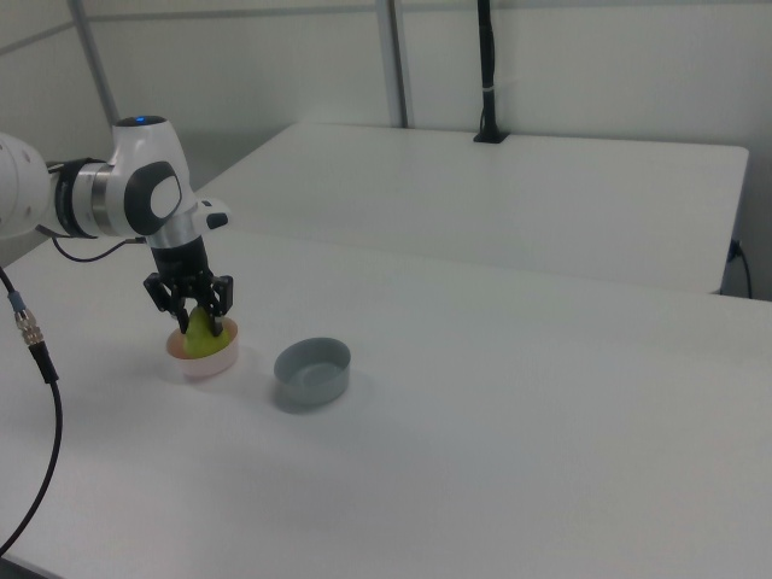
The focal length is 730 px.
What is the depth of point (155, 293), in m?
1.147
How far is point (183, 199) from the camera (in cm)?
103.6
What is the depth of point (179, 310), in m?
1.165
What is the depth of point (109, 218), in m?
0.924
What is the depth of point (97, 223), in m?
0.933
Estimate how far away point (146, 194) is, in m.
0.925
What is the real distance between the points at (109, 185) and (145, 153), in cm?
6.8
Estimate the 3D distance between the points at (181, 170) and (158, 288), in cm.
22.3
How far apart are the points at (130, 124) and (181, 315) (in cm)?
33.0
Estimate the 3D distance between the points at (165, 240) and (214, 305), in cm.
15.2
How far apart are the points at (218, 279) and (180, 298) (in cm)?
8.3
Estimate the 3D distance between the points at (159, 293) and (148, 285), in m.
0.022
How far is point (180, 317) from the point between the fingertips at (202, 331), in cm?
4.2
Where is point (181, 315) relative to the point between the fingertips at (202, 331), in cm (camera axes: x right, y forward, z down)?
-2.9, -1.5, -2.6
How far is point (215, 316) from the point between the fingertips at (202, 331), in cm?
5.1
